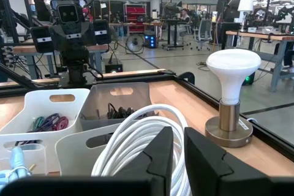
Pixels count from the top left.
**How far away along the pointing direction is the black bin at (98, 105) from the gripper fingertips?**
~365 millimetres

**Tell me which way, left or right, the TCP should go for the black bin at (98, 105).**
left

